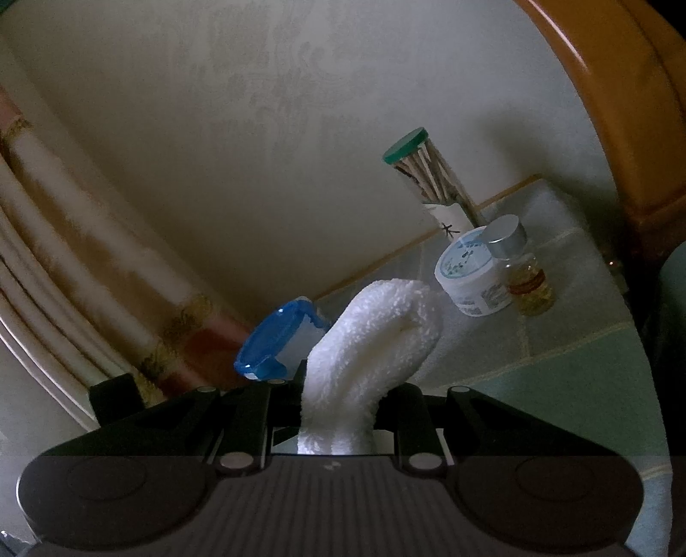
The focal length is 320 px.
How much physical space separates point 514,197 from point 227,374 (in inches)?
26.23

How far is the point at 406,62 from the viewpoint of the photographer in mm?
398

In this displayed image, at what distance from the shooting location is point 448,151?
463mm

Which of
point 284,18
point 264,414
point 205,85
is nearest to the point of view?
point 264,414

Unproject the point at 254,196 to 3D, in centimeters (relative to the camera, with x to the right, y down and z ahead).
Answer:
(-16.3, -19.4, 63.1)

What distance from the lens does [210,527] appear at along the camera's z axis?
35mm

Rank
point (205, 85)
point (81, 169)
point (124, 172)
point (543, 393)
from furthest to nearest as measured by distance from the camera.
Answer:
point (124, 172)
point (81, 169)
point (205, 85)
point (543, 393)

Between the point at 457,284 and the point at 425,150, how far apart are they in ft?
0.54

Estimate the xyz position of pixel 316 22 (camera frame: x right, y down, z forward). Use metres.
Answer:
(-0.029, -0.448, 0.394)

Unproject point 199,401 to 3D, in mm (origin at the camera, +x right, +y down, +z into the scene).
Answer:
(-36, 30, 77)

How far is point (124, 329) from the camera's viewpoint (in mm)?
539

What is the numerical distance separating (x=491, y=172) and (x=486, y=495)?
20.72 inches

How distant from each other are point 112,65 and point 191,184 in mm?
416

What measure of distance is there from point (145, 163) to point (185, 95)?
22.5 cm

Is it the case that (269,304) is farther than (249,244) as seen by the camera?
Yes

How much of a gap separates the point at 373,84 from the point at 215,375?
0.65 meters

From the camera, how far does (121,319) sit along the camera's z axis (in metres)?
0.54

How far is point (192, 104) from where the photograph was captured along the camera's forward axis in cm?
53.6

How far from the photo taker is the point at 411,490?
46 millimetres

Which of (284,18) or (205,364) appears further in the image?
(205,364)

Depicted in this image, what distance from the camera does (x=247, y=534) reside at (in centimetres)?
3.5

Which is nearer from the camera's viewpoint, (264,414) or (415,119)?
(264,414)

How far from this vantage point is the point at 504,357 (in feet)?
0.86
